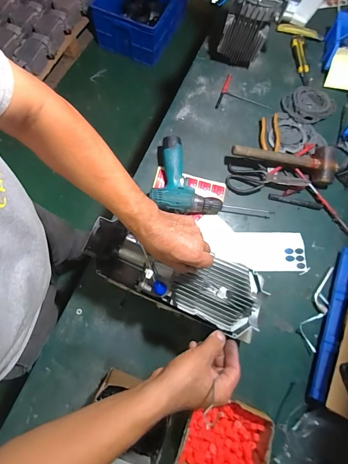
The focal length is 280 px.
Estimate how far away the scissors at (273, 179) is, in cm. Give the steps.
Edge pixels: (225, 179), (308, 186)
Actual size across the view ≈ 22.2 cm
Size in the image = sqrt((308 - 225)^2 + (186 - 179)^2) = 83 px
Distance from the camera = focal length * actual size / size in the image = 280 * 22.2 / 83 = 74.9 cm
